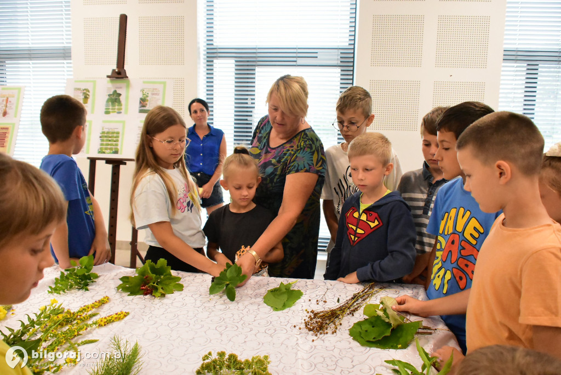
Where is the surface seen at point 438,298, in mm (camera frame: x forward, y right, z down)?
(1301, 562, 396)

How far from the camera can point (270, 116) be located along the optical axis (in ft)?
6.49

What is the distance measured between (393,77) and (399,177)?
81.9 inches

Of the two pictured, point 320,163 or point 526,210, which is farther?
point 320,163

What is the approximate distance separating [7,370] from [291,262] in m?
1.49

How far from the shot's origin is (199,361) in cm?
104

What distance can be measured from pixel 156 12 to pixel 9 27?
2.45m

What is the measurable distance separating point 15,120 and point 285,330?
3.56 m

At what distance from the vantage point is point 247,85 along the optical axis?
4680 mm

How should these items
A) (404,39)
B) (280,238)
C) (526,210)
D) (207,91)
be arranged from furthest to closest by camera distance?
(207,91) > (404,39) > (280,238) > (526,210)

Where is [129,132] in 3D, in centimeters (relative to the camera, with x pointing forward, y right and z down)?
(333, -138, -50)

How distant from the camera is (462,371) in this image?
1.64 ft

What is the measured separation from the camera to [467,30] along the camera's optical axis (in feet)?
12.6

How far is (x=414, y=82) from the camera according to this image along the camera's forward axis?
3955 millimetres

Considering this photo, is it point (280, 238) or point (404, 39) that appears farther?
point (404, 39)

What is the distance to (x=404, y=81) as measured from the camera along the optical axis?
3.96 m

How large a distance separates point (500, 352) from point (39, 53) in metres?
6.12

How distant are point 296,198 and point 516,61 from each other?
3958 millimetres

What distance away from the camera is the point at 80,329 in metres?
1.13

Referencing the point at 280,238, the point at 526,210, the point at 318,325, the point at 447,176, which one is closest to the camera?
the point at 526,210

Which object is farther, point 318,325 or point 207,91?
point 207,91

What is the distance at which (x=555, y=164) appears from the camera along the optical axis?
3.84 ft

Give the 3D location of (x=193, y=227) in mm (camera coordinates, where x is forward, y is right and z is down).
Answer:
(1910, -458, 211)
